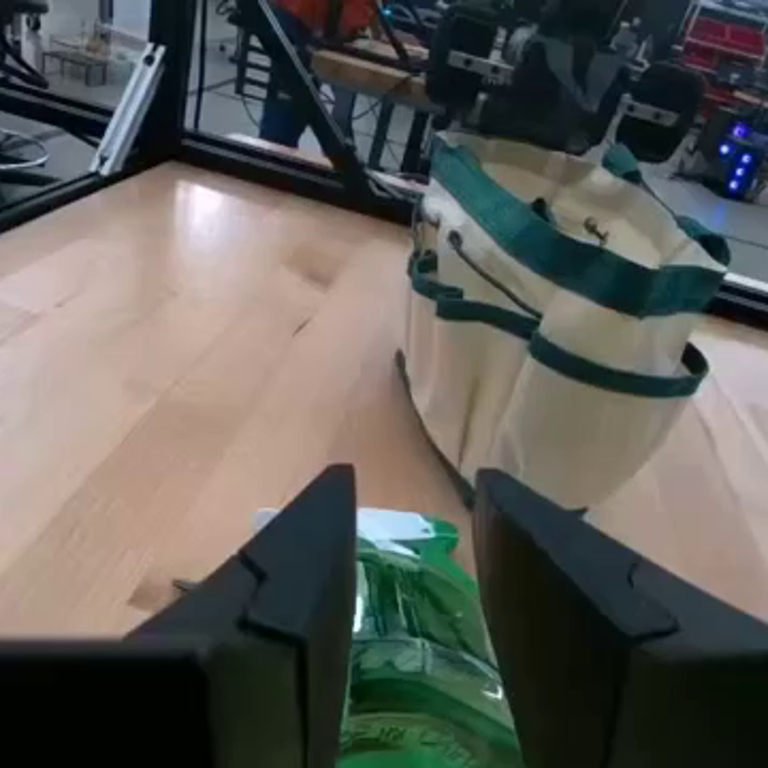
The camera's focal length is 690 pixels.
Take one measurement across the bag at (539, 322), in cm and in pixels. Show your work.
Physical size ≈ 13.4 cm
Endpoints: (408, 311), (689, 336)
Size in the image = √((689 - 408)² + (336 - 311)²) = 282 px
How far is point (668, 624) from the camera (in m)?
0.061
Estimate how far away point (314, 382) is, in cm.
41.0
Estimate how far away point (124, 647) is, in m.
0.035
